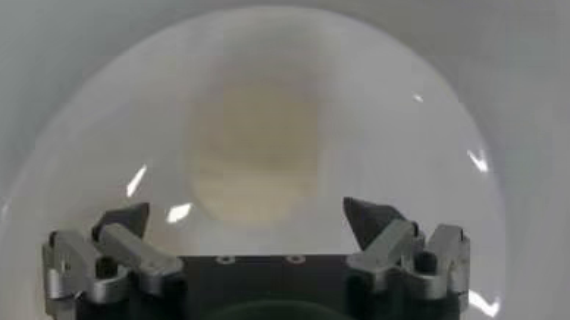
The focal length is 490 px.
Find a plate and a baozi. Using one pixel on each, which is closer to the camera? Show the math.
Plate: pixel (49, 203), depth ≈ 25.7 cm
Baozi: pixel (260, 151), depth ≈ 28.8 cm
Depths: 25.7 < 28.8
Answer: plate
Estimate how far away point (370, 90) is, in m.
0.29
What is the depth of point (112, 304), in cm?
14.2
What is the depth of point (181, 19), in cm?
28.0
